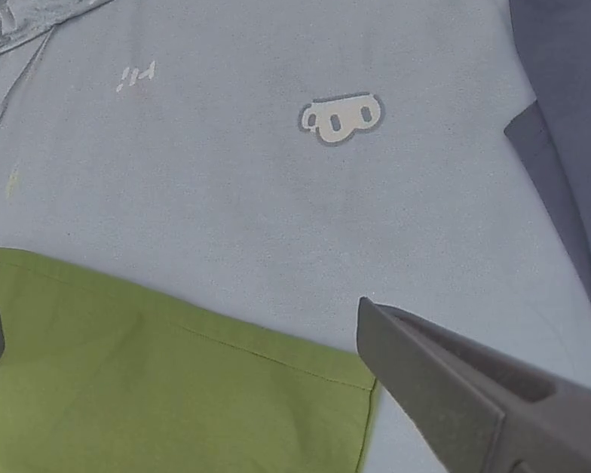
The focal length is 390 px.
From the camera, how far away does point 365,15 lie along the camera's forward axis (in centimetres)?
25.9

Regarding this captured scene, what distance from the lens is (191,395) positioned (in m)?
0.20

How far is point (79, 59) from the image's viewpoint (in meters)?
0.42

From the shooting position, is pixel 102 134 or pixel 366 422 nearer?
pixel 366 422

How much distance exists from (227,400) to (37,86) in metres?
0.51

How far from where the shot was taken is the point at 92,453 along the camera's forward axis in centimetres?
18.1

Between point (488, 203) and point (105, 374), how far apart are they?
22.1cm

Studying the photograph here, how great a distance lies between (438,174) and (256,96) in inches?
5.51

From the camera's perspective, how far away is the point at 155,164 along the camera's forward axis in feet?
0.94

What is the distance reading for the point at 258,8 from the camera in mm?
310

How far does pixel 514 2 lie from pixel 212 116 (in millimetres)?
221

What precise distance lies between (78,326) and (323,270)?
6.27 inches

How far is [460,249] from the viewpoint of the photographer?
19.0 cm

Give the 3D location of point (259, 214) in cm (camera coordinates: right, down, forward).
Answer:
(-2.1, -1.3, 23.6)

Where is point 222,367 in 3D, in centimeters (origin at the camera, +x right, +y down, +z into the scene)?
(-3.4, 6.7, 20.0)

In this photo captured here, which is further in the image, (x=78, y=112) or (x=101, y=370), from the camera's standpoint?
(x=78, y=112)

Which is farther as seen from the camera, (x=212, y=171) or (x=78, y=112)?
(x=78, y=112)

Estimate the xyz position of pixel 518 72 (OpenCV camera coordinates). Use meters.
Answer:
(0.130, -0.081, 0.203)

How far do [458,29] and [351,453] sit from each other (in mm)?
235

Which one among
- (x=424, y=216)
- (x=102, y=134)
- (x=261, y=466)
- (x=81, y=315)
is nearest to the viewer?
(x=261, y=466)

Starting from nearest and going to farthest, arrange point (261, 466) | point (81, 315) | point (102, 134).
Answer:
point (261, 466) → point (81, 315) → point (102, 134)

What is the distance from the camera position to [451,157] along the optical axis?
0.21 meters

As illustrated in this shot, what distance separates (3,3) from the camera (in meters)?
0.62
